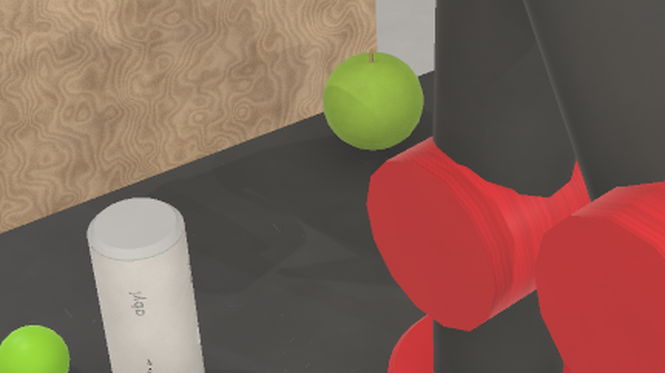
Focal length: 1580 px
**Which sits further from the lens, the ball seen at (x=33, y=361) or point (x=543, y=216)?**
the ball seen at (x=33, y=361)

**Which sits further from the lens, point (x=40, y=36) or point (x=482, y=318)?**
point (x=40, y=36)

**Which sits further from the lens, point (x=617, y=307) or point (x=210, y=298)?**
point (x=210, y=298)

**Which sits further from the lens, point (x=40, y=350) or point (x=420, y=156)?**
point (x=40, y=350)

